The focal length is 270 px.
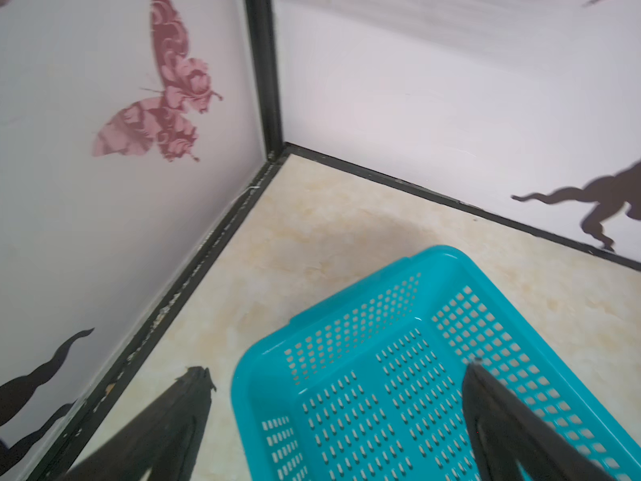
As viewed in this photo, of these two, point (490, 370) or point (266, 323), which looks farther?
point (266, 323)

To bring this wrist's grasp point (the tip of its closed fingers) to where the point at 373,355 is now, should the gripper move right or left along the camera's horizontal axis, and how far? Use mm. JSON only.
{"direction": "right", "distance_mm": 61}

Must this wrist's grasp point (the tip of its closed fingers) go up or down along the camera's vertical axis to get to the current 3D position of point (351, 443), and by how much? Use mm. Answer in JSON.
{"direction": "down", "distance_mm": 148}

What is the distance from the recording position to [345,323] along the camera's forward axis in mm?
274

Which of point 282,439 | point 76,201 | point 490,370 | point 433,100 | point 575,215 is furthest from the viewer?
point 575,215

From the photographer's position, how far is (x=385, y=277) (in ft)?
0.89

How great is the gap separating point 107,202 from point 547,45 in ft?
1.76

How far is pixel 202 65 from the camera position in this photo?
34.3 cm

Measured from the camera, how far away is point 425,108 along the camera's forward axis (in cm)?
40.8

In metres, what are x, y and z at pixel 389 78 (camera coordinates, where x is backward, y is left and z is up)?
(-0.397, -0.106, 0.232)

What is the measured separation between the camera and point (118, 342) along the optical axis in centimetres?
37.3

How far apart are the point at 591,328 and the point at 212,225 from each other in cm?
59.0

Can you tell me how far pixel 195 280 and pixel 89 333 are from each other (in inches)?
4.80

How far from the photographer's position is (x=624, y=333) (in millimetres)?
357

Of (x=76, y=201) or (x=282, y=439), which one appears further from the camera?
(x=76, y=201)

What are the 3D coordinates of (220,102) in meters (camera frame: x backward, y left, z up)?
(-0.393, 0.146, 0.190)

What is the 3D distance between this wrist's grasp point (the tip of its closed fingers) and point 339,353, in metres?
0.22

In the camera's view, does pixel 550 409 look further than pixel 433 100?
No

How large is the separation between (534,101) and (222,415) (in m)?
0.53

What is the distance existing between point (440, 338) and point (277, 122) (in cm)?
43.6

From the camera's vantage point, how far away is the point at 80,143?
0.820 feet

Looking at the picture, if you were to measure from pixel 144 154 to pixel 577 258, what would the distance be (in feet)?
2.10

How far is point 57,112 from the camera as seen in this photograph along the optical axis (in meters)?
0.23

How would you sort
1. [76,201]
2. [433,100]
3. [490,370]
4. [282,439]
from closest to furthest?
[282,439] < [76,201] < [490,370] < [433,100]

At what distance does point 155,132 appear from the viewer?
0.32 m

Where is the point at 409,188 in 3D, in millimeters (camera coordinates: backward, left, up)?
(-498, -170, 92)

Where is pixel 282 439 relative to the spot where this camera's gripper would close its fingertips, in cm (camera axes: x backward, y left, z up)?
(-14.1, 3.5, -11.0)
